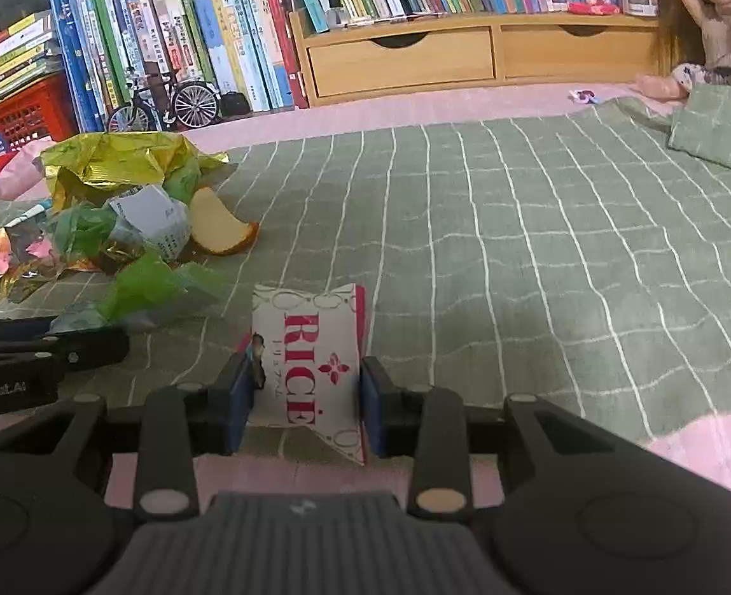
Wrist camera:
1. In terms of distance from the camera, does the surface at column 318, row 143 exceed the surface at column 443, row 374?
yes
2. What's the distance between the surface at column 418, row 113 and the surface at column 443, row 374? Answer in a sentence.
The surface at column 418, row 113 and the surface at column 443, row 374 are 35.6 cm apart.
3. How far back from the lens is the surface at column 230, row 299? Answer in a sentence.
Along the camera's viewing axis, the surface at column 230, row 299 is 26.1 cm out.
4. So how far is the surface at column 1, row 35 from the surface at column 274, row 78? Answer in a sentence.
The surface at column 1, row 35 and the surface at column 274, row 78 sit about 45.6 cm from each other.
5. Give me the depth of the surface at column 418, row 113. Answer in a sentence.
From where the picture was taken, the surface at column 418, row 113 is about 47.2 cm away.
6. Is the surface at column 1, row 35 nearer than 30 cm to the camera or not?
no
